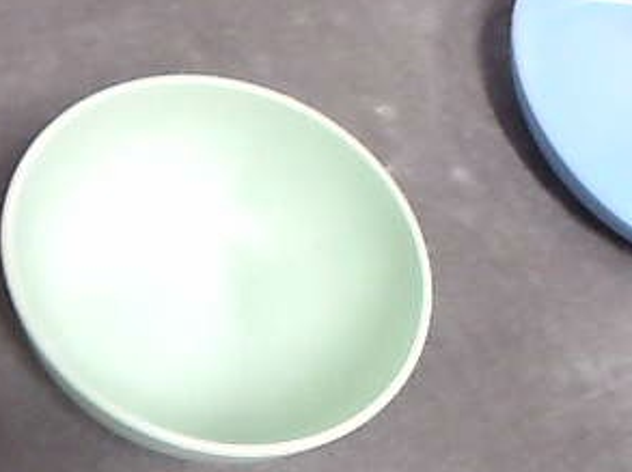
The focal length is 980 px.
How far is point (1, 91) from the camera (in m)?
0.367
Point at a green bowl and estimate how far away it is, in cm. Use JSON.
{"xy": [216, 266], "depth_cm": 36.5}
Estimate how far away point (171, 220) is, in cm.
36.0
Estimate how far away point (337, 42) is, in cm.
44.7
